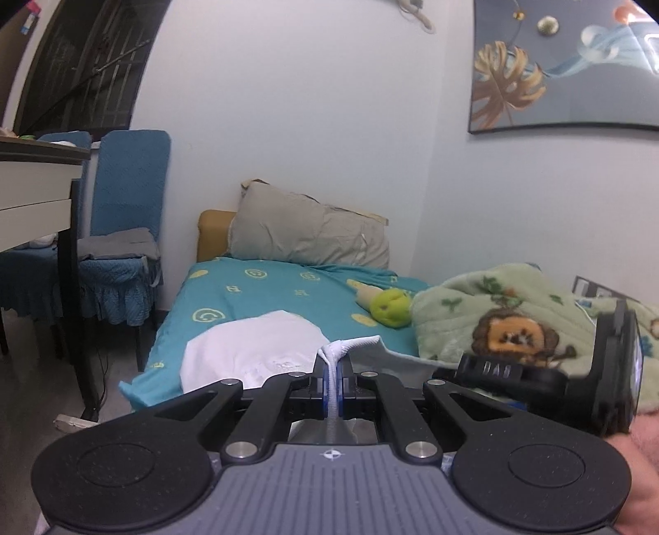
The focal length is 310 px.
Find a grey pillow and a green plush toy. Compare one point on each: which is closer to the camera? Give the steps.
Grey pillow: pixel (280, 225), depth ≈ 117.0 cm
Green plush toy: pixel (387, 307), depth ≈ 80.3 cm
Comparison: 80.3 < 117.0
Answer: green plush toy
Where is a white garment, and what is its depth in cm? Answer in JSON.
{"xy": [250, 350], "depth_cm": 40.7}
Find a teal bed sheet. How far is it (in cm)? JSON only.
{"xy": [220, 290], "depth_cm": 79.4}
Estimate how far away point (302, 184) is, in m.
1.343
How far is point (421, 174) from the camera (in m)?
1.511
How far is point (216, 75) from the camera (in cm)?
107.5
